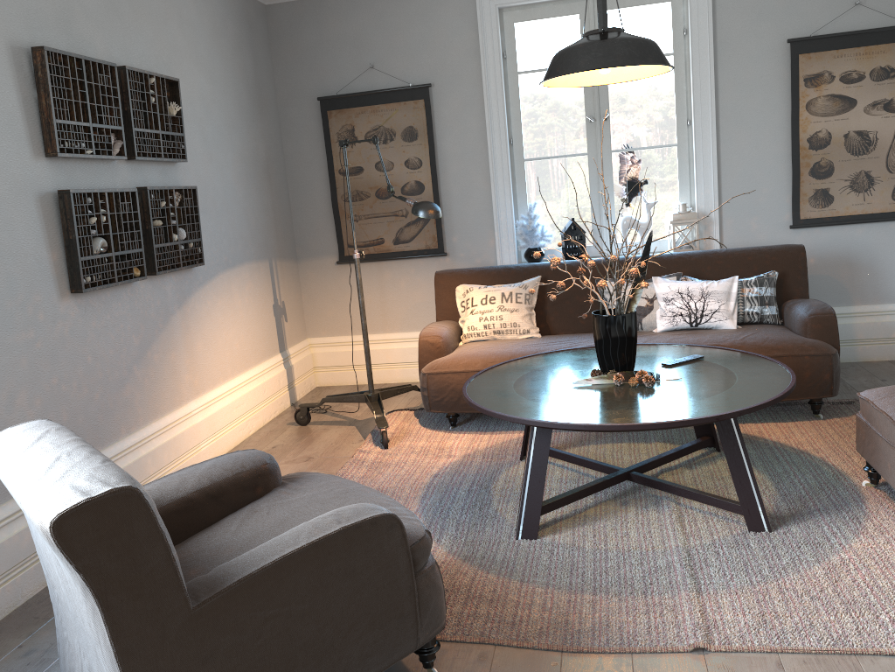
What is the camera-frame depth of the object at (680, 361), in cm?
331.9
